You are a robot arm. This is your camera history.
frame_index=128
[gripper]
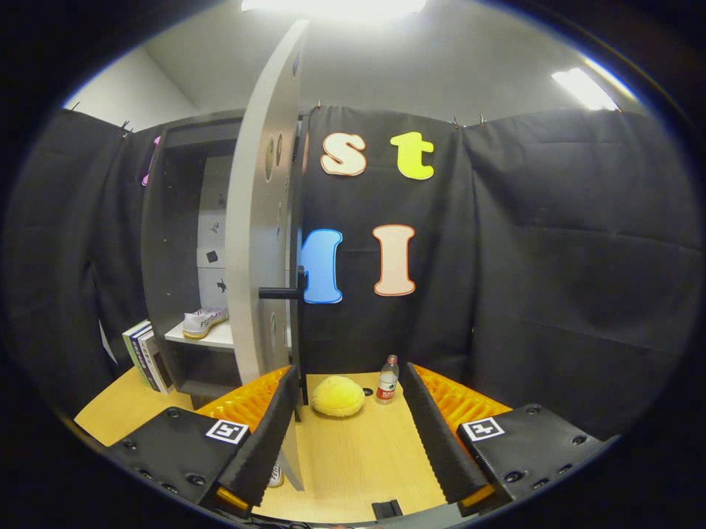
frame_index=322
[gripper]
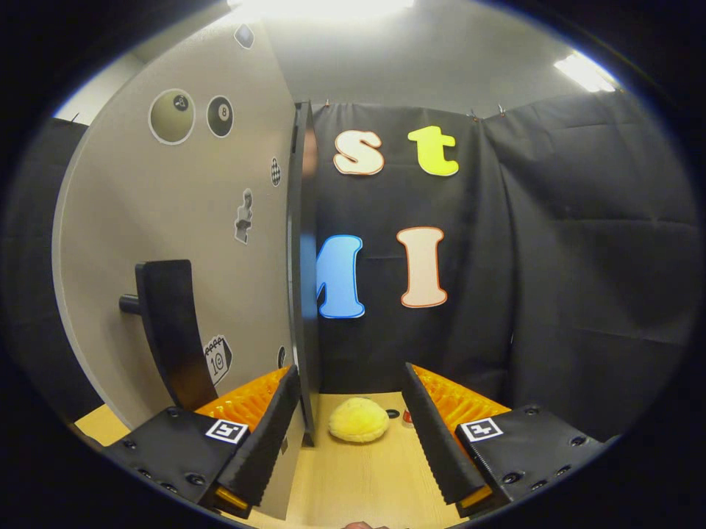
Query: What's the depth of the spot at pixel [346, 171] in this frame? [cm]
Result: 71.1 cm
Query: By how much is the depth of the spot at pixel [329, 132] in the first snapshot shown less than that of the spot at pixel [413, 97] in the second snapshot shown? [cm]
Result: 30.0 cm
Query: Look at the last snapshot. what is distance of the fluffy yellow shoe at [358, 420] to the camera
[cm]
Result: 45.1 cm
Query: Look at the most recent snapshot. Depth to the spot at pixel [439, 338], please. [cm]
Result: 72.5 cm
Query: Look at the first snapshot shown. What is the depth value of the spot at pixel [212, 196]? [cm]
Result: 34.0 cm
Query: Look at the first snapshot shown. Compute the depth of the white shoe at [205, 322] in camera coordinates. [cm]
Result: 25.1 cm
